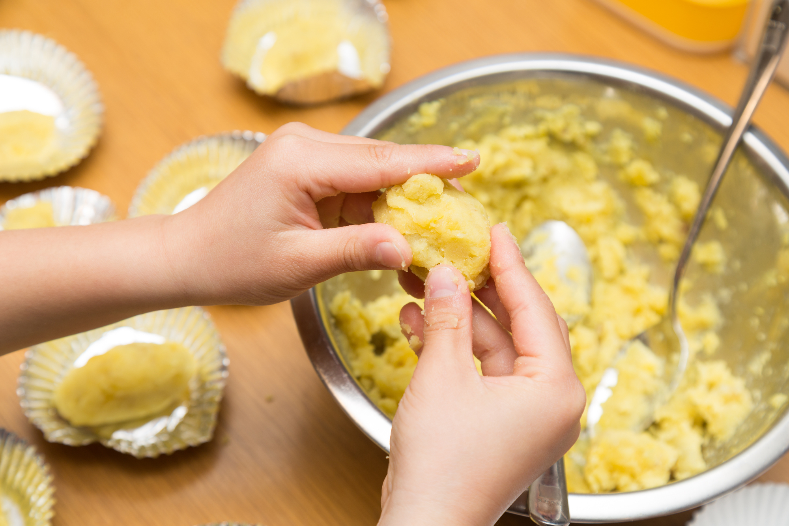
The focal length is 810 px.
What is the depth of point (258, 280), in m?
0.28
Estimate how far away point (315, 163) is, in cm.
27.1
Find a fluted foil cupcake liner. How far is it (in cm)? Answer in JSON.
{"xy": [142, 431], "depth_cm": 33.9}
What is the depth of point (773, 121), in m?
0.41
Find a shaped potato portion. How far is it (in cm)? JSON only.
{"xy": [125, 383], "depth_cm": 33.7}
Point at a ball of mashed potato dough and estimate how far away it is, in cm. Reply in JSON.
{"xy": [438, 226], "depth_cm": 28.3}
